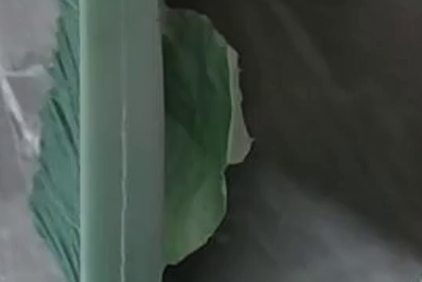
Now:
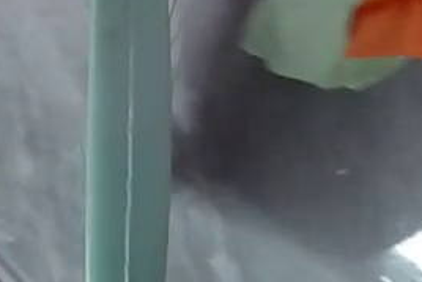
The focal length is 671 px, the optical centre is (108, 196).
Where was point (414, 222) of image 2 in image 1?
out of view
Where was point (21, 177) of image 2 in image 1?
out of view
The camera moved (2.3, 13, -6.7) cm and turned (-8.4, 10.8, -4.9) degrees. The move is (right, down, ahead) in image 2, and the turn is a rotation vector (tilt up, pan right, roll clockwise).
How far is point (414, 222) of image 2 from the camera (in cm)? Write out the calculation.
Match in image 1: out of view, so can't triangulate
Depth ≈ 16.3 cm
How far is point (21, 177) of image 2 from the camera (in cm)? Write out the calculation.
Match in image 1: out of view, so can't triangulate
Depth ≈ 28.4 cm
